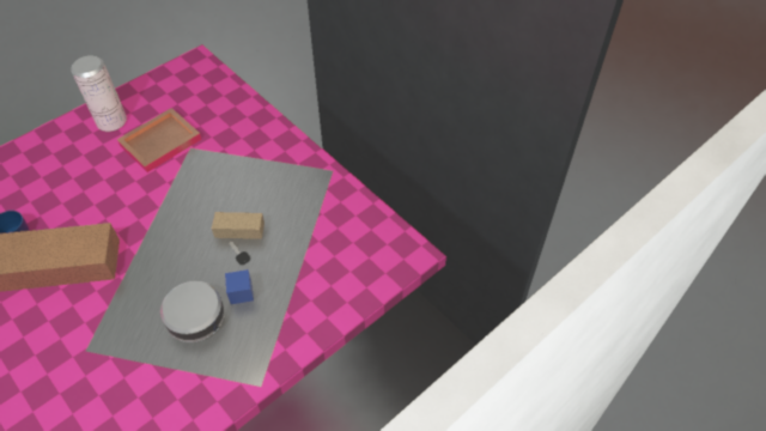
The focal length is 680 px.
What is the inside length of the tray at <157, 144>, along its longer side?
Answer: Roughly 96 millimeters.
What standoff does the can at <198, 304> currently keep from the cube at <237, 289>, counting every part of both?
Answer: Roughly 10 millimeters.
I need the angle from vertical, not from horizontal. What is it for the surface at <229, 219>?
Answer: Roughly 90°.
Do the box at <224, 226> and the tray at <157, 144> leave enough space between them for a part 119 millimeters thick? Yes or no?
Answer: Yes.
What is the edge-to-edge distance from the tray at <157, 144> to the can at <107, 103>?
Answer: Roughly 34 millimeters.
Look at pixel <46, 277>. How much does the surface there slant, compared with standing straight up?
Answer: Roughly 0°.
